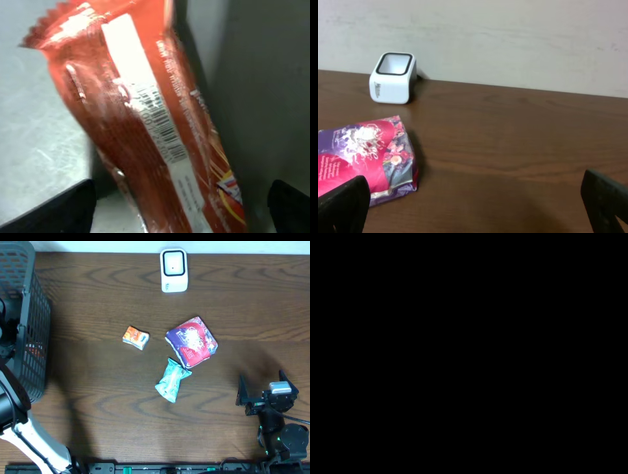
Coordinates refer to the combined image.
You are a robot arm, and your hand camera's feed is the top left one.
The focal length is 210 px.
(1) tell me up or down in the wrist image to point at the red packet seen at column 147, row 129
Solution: up
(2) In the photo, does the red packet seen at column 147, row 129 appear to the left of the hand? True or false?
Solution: true
